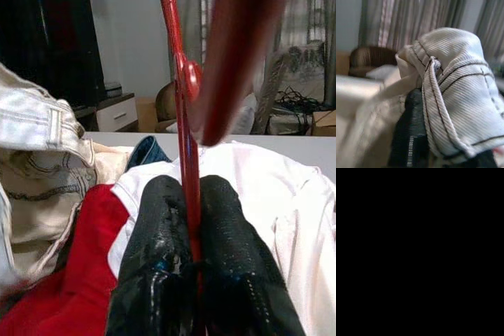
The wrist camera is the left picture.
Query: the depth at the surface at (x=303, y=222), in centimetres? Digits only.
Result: 22.2
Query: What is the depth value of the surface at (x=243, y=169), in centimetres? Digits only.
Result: 26.8
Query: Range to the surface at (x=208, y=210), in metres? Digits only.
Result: 0.075
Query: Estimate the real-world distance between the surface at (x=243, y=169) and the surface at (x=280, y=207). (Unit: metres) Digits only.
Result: 0.047
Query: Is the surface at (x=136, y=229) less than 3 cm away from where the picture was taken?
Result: no
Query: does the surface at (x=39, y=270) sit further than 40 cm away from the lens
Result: no
